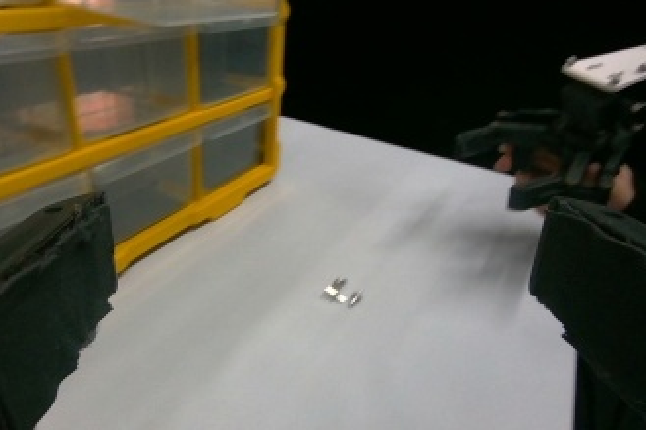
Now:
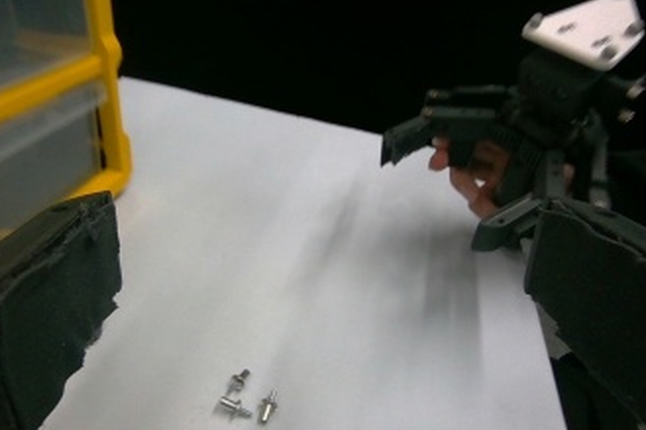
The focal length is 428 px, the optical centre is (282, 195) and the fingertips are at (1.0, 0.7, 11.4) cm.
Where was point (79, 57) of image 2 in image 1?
[259, 88]
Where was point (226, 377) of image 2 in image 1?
[330, 281]
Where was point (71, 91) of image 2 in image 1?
[252, 107]
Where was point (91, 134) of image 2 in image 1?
[256, 140]
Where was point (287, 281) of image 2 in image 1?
[377, 243]
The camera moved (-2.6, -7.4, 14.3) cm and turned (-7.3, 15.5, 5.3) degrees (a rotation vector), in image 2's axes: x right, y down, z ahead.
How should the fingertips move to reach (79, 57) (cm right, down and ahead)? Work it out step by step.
Same point in image 1: (259, 88)
Lens distortion: small
With the camera's turn undone = (259, 88) rotated by (7.3, -15.5, -5.3) degrees = (121, 28)
Parallax in x = 121 − 79 = 42 px
Pixels from centre = 121 − 282 = -161 px
Depth = (focal length × move right − pixels from centre × move ahead) / parallax = (428 × (-2.6) − (-161) × 14.3) / 42 = (-1112.8 − (-2302.3)) / 42 = 1189.5 / 42 = 28.3 cm
Right of the camera ≈ -13.6 cm
Down from the camera ≈ -9.2 cm
Offset = (right, down, depth) − fingertips = (-13.6, -9.2, 28.3) − (1.0, 0.7, 11.4) = (-14.6, -9.9, 16.9) cm
Is that point where the fingertips would close? no
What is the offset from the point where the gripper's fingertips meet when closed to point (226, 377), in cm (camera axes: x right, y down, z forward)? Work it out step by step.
Same point in image 1: (330, 281)
Lens distortion: small
With the camera's turn undone = (330, 281) rotated by (7.3, -15.5, -5.3) degrees = (219, 226)
Parallax in y = 226 − 377 = -151 px
Pixels from centre = 226 − 195 = 31 px
Depth = (focal length × move down − pixels from centre × move ahead) / parallax = (428 × (-7.4) − 31 × 14.3) / (-151) = (-3167.2 − 443.3) / (-151) = -3610.5 / (-151) = 23.9 cm
Right of the camera ≈ -3.2 cm
Down from the camera ≈ 10.3 cm
Offset = (right, down, depth) − fingertips = (-3.2, 10.3, 23.9) − (1.0, 0.7, 11.4) = (-4.2, 9.6, 12.5) cm
Is that point where the fingertips would close? no
